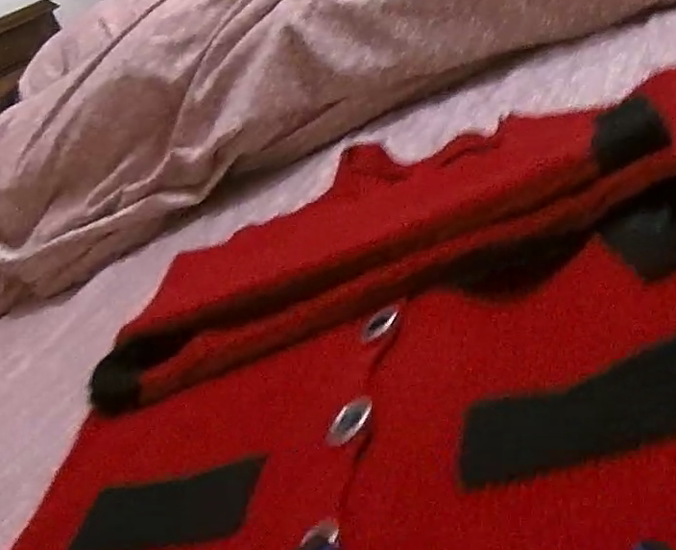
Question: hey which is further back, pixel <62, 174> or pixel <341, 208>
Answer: pixel <62, 174>

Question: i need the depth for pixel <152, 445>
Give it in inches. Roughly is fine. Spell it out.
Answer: fifteen inches

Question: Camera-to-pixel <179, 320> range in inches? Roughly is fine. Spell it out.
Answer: eighteen inches

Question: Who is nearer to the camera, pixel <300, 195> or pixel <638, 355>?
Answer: pixel <638, 355>

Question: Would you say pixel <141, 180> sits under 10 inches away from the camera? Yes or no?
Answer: no

